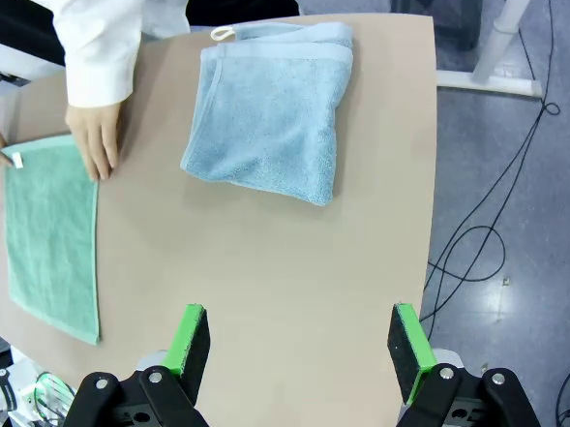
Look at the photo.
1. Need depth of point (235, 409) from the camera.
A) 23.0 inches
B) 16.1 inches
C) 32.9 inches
B
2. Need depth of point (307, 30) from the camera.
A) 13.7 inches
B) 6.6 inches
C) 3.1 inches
A
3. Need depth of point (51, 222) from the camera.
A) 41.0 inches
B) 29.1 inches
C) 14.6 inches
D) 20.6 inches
D
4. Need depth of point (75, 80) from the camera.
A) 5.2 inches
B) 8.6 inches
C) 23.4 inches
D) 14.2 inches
D
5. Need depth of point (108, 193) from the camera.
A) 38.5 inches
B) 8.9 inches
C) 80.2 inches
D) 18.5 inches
D
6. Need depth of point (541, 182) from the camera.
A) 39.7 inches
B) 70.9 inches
A
